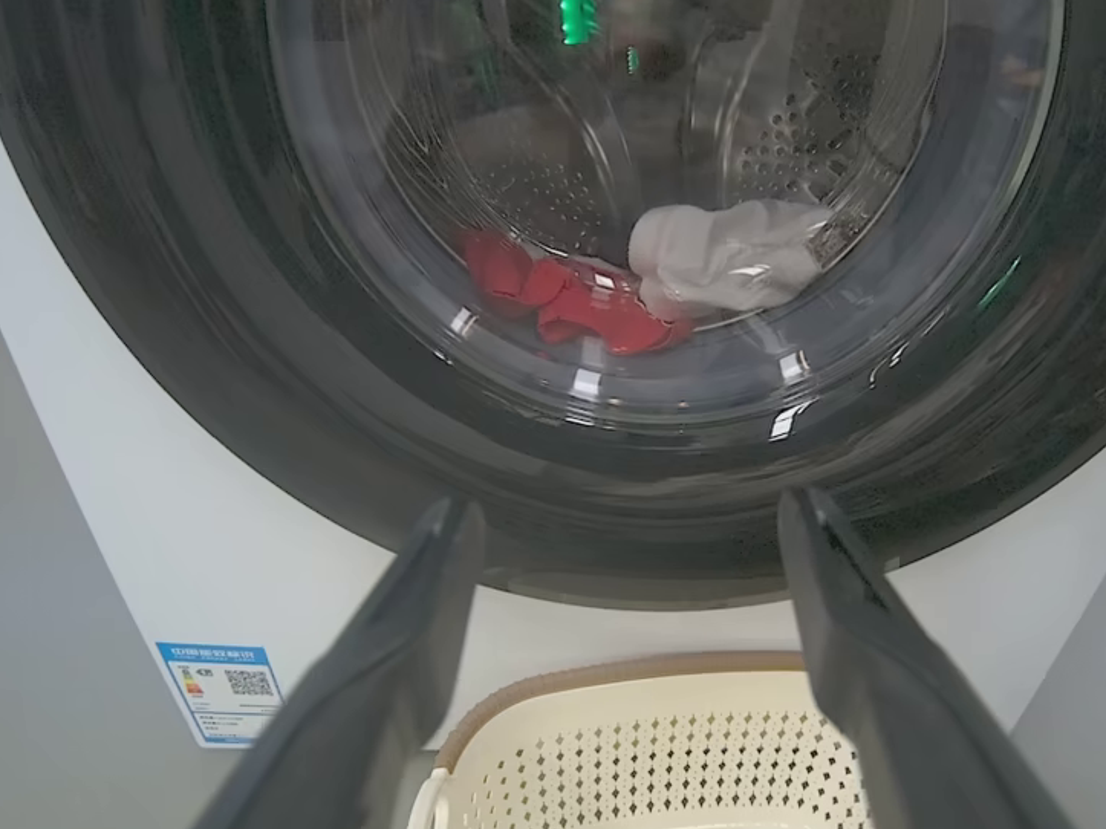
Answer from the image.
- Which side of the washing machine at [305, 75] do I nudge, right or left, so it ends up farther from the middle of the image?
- right
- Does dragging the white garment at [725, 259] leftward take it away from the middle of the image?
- no
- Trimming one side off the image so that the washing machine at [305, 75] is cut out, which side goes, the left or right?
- left
